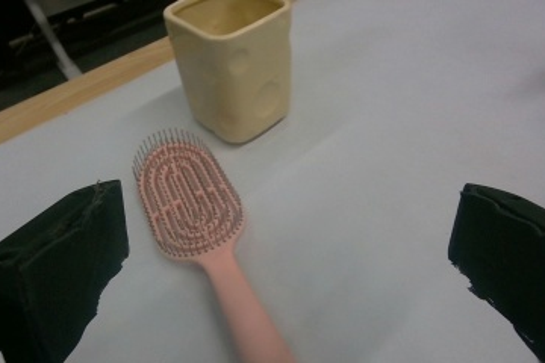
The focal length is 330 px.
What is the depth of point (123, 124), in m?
0.344
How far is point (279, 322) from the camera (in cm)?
21.3
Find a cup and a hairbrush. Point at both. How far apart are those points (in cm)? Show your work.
Cup: at (249, 93), depth: about 26.8 cm
Hairbrush: at (191, 201), depth: about 26.4 cm
Difference in the image plane: about 10.0 cm
Depth difference = 26.8 - 26.4 = 0.4 cm
Distance = sqrt(difference in the image plane^2 + depth difference^2) = sqrt(10.0^2 + 0.4^2) = 10.0 cm
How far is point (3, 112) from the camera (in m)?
0.406
